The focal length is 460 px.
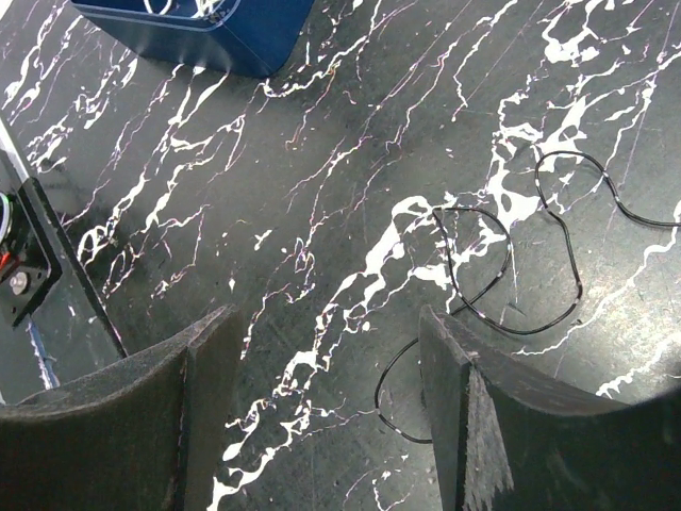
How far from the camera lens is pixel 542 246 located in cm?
21.2

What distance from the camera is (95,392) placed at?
78 mm

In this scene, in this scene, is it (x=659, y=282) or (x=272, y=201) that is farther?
(x=272, y=201)

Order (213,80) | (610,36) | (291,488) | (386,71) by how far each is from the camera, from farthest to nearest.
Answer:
1. (213,80)
2. (386,71)
3. (291,488)
4. (610,36)

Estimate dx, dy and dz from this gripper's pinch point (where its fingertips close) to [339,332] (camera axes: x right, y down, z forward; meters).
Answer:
(0.004, 0.023, 0.102)

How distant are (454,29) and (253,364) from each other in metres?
0.23

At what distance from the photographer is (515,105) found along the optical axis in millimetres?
232

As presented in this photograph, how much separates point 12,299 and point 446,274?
382 mm

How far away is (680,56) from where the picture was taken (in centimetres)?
20.1

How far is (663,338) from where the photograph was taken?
18.1 centimetres

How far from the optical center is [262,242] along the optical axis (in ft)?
0.95

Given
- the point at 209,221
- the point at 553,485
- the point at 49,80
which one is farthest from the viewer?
the point at 49,80

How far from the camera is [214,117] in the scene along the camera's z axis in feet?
1.10

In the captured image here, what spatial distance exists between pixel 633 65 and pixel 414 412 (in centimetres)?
19.3

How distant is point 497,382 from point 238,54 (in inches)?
11.23

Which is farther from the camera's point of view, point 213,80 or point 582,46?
point 213,80

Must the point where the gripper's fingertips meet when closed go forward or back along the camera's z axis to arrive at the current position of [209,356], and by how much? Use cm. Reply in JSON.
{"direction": "back", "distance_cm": 3.4}

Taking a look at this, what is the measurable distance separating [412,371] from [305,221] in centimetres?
10.8

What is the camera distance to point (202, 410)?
0.11 metres

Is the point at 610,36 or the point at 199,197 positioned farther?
the point at 199,197

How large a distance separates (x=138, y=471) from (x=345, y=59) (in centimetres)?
27.0

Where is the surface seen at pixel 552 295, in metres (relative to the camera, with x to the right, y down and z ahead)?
(0.096, 0.018, 0.205)

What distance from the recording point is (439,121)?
0.820 feet

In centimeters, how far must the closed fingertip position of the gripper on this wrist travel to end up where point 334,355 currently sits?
10.6

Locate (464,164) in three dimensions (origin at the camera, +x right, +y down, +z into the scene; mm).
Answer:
(64, -47, 238)

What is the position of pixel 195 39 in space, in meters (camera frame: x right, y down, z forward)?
(-0.094, -0.140, 0.302)

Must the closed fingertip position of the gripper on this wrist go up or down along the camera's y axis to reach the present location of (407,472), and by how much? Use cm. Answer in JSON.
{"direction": "down", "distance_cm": 8.5}
